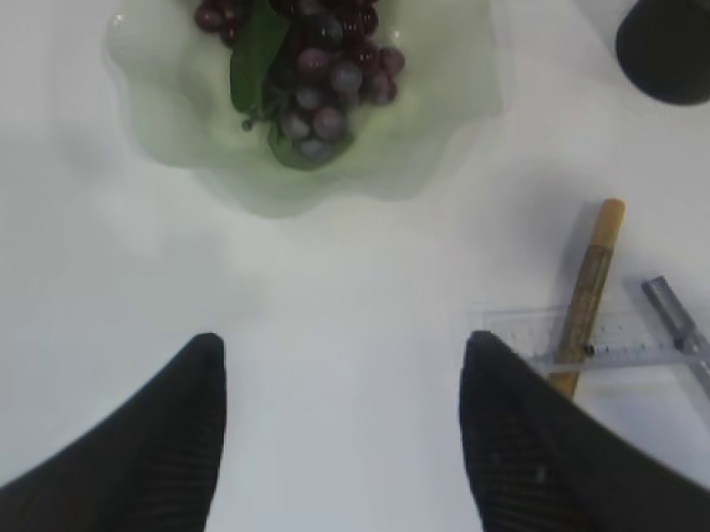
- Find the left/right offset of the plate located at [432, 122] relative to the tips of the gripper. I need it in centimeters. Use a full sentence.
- The off-center distance of the plate located at [432, 122] from the gripper centerline is 5.6 centimeters right.
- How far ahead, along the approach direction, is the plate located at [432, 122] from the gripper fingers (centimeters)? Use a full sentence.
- In the pointing direction, the distance still to close between the jaws and the plate located at [432, 122] is 26.5 centimeters.
